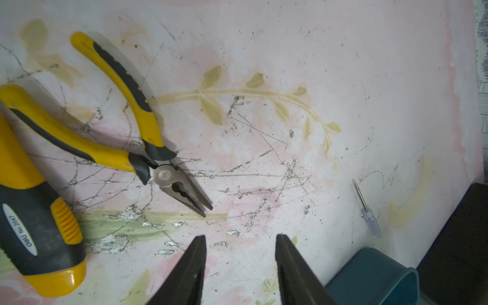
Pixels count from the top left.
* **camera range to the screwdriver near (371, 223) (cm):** 32
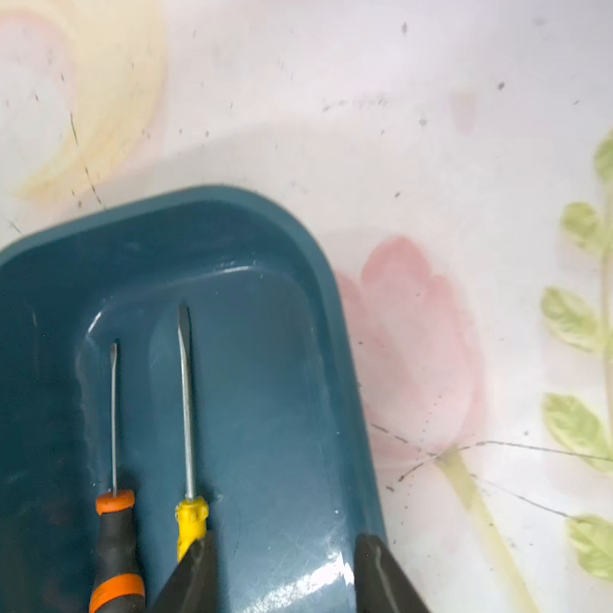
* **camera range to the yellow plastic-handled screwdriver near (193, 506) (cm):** 20
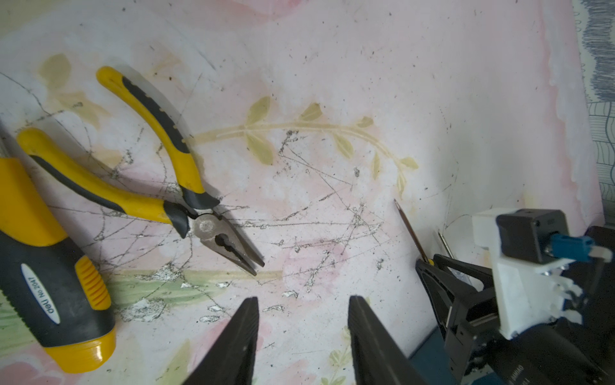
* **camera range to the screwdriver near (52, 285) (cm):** 12
